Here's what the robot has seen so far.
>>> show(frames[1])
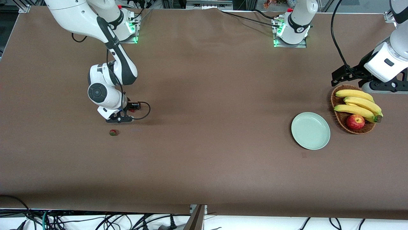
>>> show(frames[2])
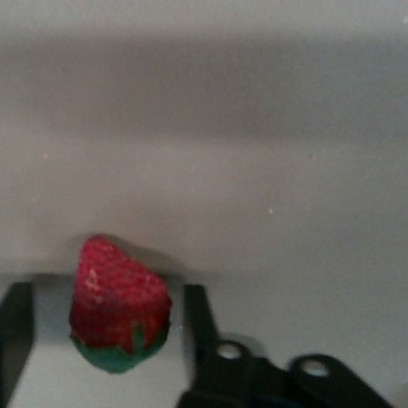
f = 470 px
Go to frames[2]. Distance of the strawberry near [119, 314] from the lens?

13.7 centimetres

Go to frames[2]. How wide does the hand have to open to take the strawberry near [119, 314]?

2.9 centimetres

